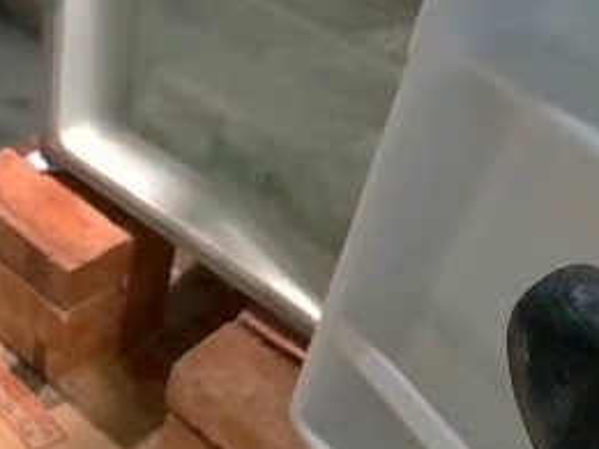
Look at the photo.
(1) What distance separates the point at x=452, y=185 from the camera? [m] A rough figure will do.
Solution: 0.58 meters from the camera.
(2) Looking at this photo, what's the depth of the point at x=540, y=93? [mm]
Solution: The point at x=540, y=93 sits about 507 millimeters away.
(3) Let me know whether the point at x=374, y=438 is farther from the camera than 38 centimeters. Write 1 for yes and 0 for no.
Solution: 1
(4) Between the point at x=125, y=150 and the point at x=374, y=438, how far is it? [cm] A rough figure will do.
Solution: It comes to 48 centimeters.
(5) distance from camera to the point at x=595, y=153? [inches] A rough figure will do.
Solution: I'd estimate 19 inches.
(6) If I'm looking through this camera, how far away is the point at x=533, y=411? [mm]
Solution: 101 millimeters or so.
